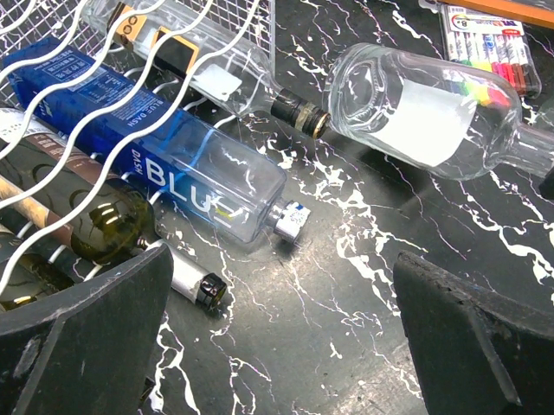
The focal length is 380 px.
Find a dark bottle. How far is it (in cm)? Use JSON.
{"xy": [39, 280], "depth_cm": 28.9}
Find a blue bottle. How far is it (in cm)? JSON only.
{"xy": [222, 181], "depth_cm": 31.5}
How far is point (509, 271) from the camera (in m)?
0.370
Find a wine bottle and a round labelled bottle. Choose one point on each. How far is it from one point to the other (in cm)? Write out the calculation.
Wine bottle: at (235, 81), depth ≈ 35.1 cm
Round labelled bottle: at (431, 110), depth ≈ 29.1 cm
Difference across the image ≈ 16.7 cm
Depth difference = 35.1 - 29.1 = 6.0 cm
Total distance = √(difference across the image² + depth difference²) = √(16.7² + 6.0²) = 17.7 cm
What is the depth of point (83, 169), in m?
0.309
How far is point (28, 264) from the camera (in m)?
0.294
